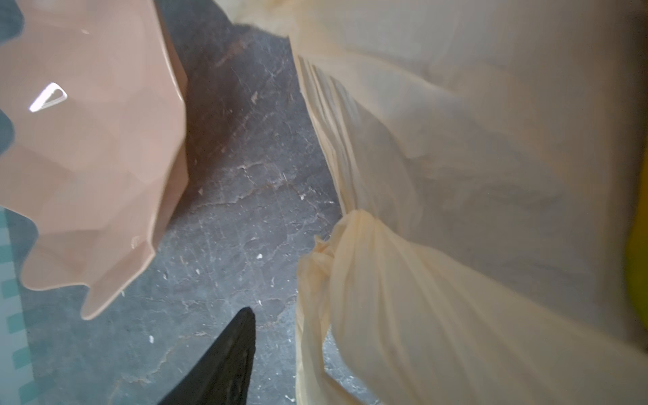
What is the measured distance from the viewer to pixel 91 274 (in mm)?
183

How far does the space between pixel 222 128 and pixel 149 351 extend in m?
0.236

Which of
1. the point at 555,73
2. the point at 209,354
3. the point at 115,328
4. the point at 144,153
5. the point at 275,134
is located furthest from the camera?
the point at 115,328

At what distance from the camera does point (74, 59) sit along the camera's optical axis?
0.207m

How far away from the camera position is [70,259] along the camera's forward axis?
193mm

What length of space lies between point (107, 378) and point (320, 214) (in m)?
0.346

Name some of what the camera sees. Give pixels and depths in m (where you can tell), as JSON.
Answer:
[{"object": "bag", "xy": [456, 176]}, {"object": "peach-pink wavy-edged dish", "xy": [88, 140], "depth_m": 0.227}]

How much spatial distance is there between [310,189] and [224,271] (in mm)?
104

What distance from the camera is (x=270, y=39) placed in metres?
0.160

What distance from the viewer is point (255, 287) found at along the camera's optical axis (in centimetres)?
17.9

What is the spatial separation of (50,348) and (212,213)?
0.393 metres

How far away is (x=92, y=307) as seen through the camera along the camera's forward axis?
0.491 feet

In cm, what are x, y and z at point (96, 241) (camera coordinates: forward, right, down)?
(20.5, -20.1, 4.1)

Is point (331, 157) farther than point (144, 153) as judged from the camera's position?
No

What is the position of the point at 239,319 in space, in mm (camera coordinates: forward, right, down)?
(85, -30, 44)

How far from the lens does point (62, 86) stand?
0.215m

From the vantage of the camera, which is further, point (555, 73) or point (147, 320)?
point (147, 320)

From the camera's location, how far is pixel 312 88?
0.150 meters
